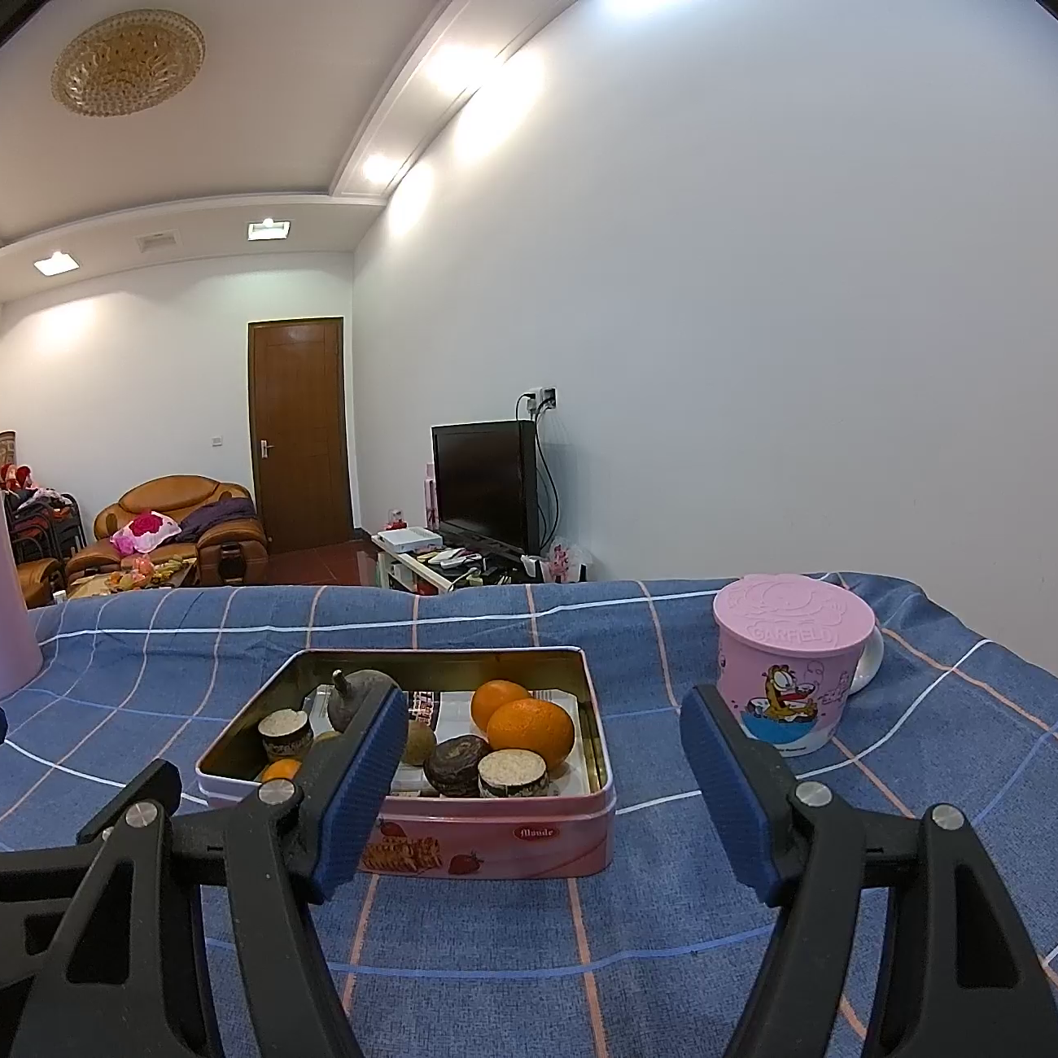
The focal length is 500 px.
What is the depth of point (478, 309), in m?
2.01
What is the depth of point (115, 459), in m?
2.96
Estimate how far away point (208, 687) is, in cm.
33.3
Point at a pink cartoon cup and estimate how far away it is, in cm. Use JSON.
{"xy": [795, 637], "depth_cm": 24.2}
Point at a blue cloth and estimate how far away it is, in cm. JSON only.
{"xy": [632, 960], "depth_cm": 14.1}
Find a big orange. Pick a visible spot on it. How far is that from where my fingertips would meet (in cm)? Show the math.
Where the fingertips would meet: pixel (544, 698), depth ≈ 12.9 cm
Big orange: pixel (533, 725), depth ≈ 25.2 cm
Forward = object depth − fingertip depth = 25.2 − 12.9 = 12.3 cm
Right of the fingertips ≈ -0.5 cm
Down from the fingertips ≈ 5.0 cm
Total distance = √(forward² + right² + down²) = √(12.3² + (-0.5)² + 5.0²) = 13.3 cm
